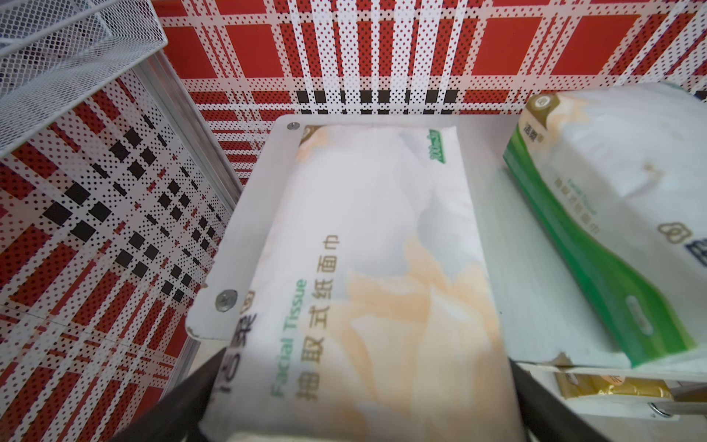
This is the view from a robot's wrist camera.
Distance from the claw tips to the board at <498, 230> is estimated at 120 mm.
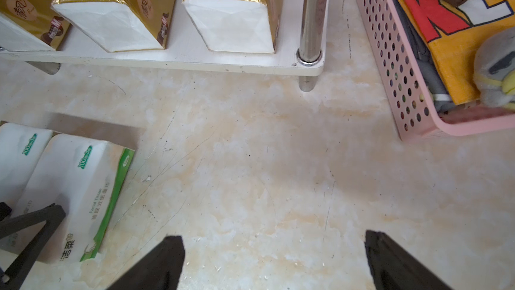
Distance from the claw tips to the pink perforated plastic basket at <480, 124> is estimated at 220 mm.
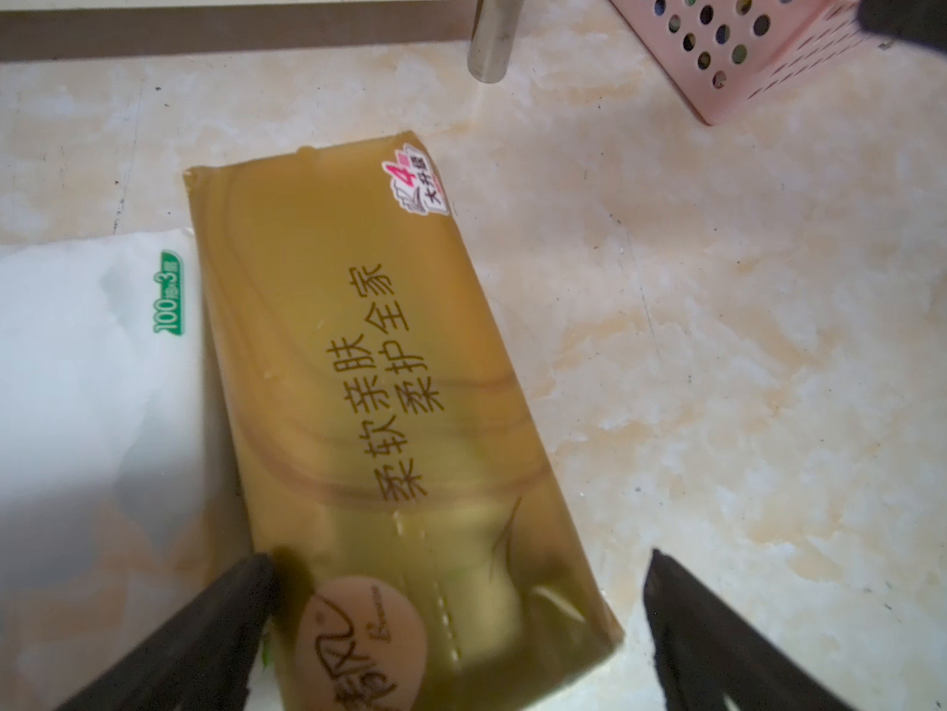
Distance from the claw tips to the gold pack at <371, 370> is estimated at 51 mm.
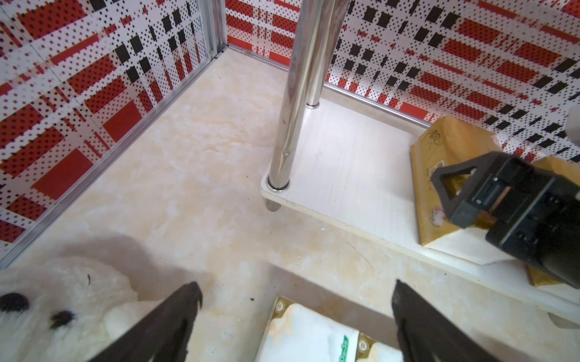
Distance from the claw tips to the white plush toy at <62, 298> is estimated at 199 mm.
